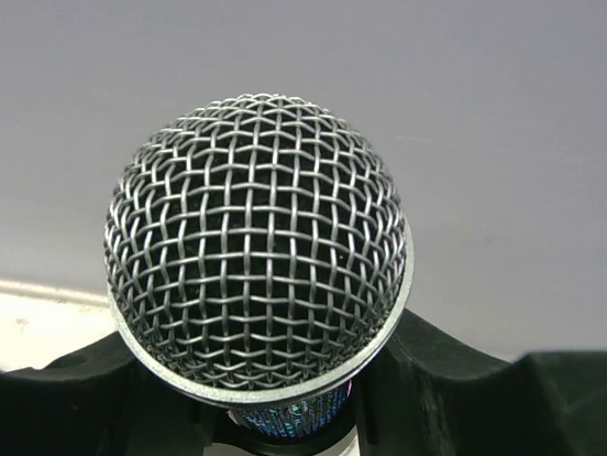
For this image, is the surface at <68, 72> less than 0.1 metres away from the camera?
no
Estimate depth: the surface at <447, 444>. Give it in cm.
5.7 centimetres
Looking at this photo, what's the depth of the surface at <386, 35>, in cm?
17.1 centimetres
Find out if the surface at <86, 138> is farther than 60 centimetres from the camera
no
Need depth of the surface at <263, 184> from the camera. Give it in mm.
67 millimetres
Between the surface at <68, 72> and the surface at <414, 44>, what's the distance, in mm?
164 millimetres
